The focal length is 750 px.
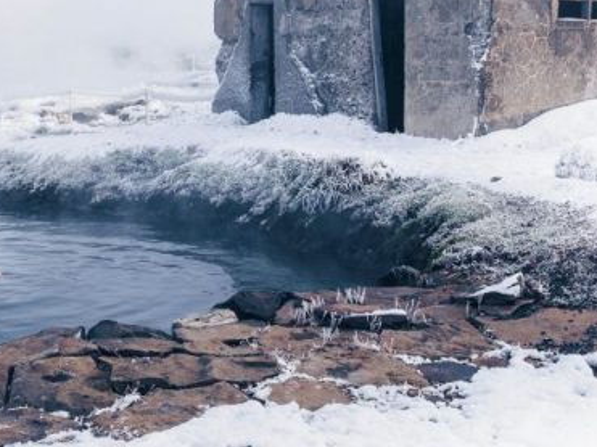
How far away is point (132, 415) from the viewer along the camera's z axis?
3.86 meters

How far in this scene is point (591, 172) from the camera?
302 inches

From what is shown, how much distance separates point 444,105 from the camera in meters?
10.9

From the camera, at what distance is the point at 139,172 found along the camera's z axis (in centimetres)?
1269

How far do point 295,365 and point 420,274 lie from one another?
271 cm

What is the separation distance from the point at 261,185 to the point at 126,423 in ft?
22.9

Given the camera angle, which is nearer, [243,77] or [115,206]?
[115,206]

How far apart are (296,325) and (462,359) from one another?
1304 mm

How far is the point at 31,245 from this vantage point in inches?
415

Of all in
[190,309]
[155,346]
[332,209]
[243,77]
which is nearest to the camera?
[155,346]

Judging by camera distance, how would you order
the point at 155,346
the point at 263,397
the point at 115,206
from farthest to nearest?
the point at 115,206 > the point at 155,346 > the point at 263,397

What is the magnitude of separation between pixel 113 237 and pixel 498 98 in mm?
5865

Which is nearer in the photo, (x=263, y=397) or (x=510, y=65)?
(x=263, y=397)

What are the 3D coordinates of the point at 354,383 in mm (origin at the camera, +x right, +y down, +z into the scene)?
(313, 892, 4299)

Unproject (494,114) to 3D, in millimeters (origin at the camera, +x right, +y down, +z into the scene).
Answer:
(2783, -1550, 10625)

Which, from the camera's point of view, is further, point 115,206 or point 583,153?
point 115,206

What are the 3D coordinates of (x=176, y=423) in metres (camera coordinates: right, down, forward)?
(-0.61, 0.98, 3.77)

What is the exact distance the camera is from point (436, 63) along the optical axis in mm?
10879

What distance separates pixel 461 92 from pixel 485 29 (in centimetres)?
93

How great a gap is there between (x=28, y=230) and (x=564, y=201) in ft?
26.2

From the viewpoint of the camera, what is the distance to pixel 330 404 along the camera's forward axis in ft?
13.1

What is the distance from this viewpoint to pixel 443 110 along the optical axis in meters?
10.9

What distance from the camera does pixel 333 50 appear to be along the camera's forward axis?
41.0 feet
